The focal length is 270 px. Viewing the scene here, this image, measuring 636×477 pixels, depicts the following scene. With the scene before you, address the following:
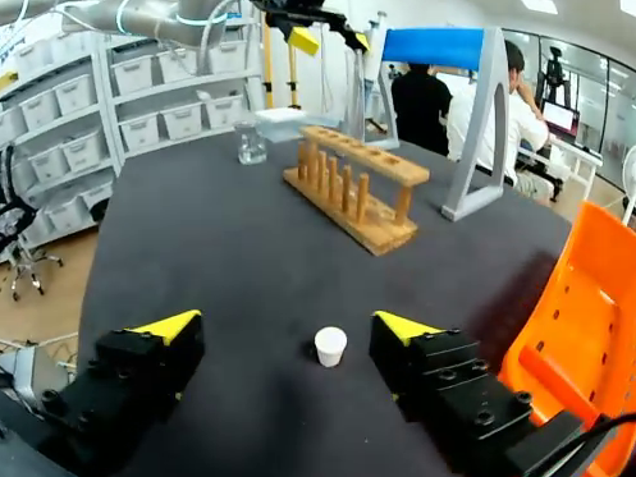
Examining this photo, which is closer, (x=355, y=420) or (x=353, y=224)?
(x=355, y=420)

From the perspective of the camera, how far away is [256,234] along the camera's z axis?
32.0cm

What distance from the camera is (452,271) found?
0.26 m

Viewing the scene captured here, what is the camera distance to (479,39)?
0.24m

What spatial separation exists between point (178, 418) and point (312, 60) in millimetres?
2872

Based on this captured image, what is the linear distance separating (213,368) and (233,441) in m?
0.06

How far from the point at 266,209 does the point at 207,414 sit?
0.911 ft

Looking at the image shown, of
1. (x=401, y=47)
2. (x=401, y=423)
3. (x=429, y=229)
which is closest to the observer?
(x=401, y=423)

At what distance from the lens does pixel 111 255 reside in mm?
278

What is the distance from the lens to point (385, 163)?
29.3cm

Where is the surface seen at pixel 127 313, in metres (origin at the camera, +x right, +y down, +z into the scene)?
(-0.182, 0.078, 0.208)

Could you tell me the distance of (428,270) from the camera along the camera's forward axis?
0.26 meters

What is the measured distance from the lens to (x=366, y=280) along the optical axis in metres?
0.26

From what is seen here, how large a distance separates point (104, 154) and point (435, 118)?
234.0 cm

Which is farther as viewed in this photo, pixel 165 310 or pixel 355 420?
pixel 165 310

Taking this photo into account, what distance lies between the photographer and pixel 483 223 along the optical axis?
0.33 m

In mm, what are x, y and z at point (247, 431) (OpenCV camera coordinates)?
(-41, 128, 139)

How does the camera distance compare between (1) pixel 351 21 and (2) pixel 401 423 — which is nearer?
(2) pixel 401 423

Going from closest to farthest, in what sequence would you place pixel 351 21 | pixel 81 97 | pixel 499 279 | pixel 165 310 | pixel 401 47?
pixel 165 310 → pixel 499 279 → pixel 401 47 → pixel 81 97 → pixel 351 21

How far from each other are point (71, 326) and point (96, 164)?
3.663 ft

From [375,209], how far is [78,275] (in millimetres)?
1829

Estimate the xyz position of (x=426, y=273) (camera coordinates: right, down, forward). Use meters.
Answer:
(0.112, 0.036, 0.261)

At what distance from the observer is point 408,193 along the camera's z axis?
0.27m
